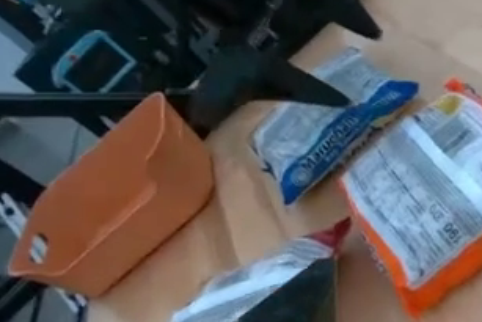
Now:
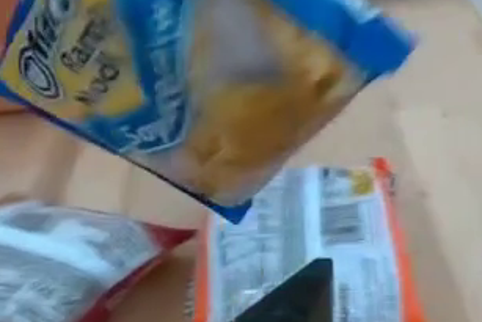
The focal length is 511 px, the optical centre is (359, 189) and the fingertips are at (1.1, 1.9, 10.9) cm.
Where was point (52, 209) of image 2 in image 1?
[237, 268]
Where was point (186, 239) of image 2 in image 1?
[347, 229]
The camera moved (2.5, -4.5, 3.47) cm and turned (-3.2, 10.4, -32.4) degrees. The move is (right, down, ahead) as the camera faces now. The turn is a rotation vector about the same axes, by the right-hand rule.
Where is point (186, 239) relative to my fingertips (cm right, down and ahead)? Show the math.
Match in image 1: (347, 229)
Lens distortion: small
With the camera's turn undone = (347, 229) rotated by (3.2, -10.4, 32.4) degrees = (246, 164)
Shift in y = 164 - 239 = -75 px
Pixels from centre = 164 - 189 = -25 px
Depth = (focal length * move down - pixels from centre * move ahead) / shift = (511 * (-4.5) - (-25) * 3.47) / (-75) = (-2299.5 - (-86.75)) / (-75) = -2212.75 / (-75) = 29.5 cm
Right of the camera = (x - centre x) * depth / focal length = (186 - 359) * 29.5 / 511 = -10.0 cm
Down from the camera = (y - centre y) * depth / focal length = (239 - 189) * 29.5 / 511 = 2.9 cm
Offset = (right, down, depth) - fingertips = (-10.0, 2.9, 29.5) - (1.1, 1.9, 10.9) = (-11.1, 1.0, 18.6) cm
Between the fingers? no
